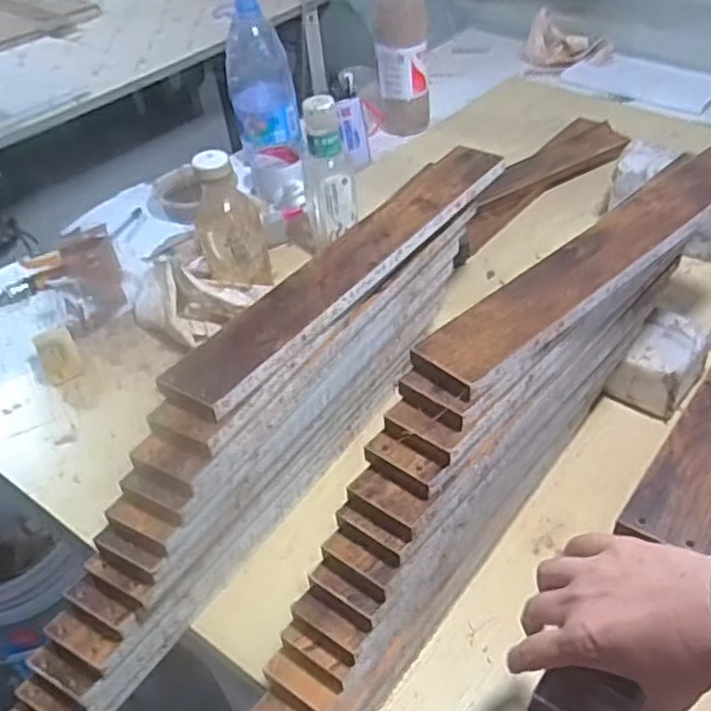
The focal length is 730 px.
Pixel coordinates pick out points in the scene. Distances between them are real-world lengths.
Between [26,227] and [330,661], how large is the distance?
185.8 cm

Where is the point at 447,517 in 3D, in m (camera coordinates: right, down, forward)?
(0.070, 0.123, 0.528)

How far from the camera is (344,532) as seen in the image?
0.516m

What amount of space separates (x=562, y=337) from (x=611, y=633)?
0.864 feet

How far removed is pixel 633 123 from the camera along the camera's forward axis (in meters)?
1.356

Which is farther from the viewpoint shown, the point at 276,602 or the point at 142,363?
the point at 142,363

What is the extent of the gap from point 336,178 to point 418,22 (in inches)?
18.62

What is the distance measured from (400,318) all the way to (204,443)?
29.1cm

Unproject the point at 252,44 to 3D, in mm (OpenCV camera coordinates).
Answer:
(-150, -468, 1212)

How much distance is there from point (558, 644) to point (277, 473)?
1.057 ft

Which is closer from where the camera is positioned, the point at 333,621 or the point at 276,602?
the point at 333,621

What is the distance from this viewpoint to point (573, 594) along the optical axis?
0.404 metres

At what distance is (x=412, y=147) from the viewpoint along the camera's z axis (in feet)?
4.149

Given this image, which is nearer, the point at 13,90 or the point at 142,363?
the point at 142,363

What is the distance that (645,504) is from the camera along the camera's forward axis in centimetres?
44.6

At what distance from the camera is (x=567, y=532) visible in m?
0.663

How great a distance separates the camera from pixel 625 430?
0.764 metres

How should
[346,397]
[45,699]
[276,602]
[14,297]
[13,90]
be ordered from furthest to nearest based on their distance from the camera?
[13,90]
[14,297]
[346,397]
[276,602]
[45,699]

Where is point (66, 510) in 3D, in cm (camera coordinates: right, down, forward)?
(-28.5, 16.0, 74.3)

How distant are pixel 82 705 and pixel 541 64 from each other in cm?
152.9

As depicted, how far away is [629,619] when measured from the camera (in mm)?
364

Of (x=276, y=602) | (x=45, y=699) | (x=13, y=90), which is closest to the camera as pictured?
(x=45, y=699)

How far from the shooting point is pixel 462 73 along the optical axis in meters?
1.651
